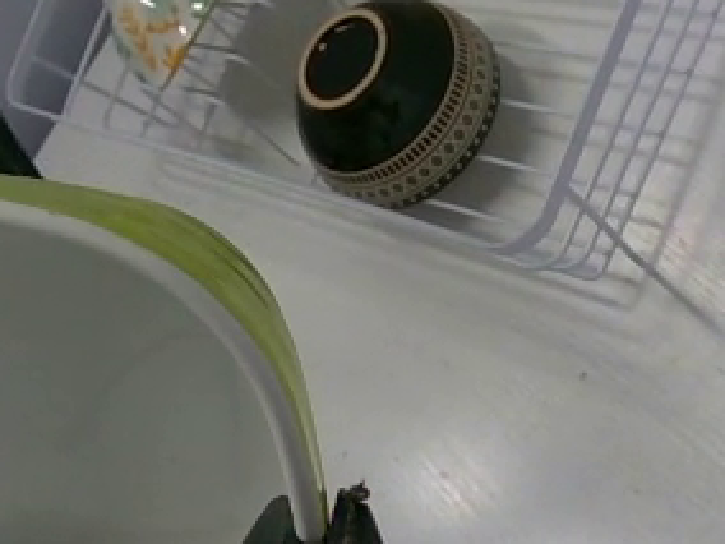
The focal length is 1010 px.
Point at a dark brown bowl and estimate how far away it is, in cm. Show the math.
Position in the image: (396, 75)
Edge pixels: (299, 102), (499, 102)
Size in the image = 499 - 299 = 200 px
Physical size: about 10.0 cm
Distance from the camera = focal length * physical size / size in the image = 1010 * 10.0 / 200 = 50.5 cm
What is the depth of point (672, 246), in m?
0.463
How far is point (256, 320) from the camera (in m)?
0.140
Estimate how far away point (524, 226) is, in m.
0.513
